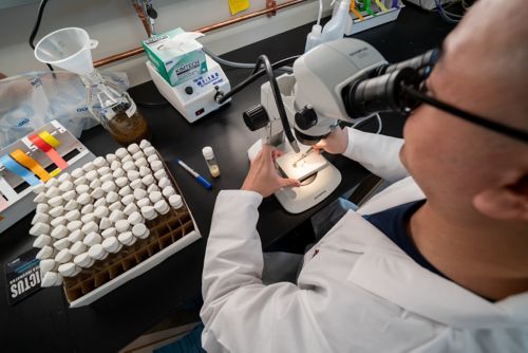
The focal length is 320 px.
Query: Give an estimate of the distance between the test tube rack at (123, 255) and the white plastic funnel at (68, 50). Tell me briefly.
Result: 39.7 centimeters or so.
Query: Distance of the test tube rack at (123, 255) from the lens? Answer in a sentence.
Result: That's 49.2 centimeters.
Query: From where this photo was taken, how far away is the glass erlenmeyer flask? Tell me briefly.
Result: Maybe 64.1 centimeters.
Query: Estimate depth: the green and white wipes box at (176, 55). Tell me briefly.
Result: 63.4 centimeters.
